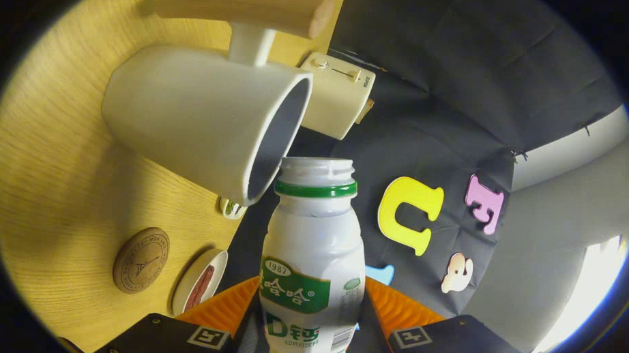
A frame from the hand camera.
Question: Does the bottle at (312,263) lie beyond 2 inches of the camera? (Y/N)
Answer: Y

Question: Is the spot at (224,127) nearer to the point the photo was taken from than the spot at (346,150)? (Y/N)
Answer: Y

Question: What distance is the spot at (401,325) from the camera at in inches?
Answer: approximately 2.9 inches

